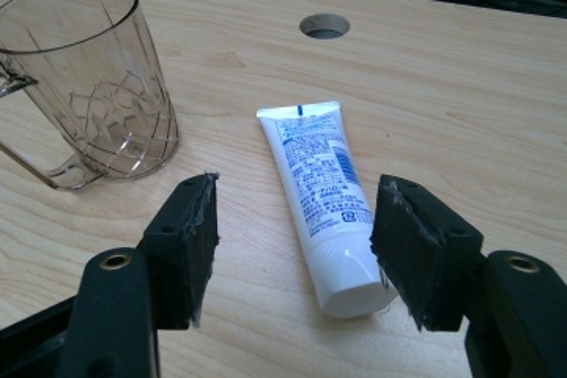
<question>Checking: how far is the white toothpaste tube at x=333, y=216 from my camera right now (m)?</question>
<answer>Approximately 0.164 metres.</answer>
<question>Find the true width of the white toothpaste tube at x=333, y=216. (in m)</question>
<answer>Something like 0.038 metres.</answer>
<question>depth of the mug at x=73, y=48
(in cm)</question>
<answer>It's 15.3 centimetres away.</answer>
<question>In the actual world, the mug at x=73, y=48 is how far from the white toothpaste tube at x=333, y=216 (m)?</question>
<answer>My estimate is 0.142 metres.</answer>
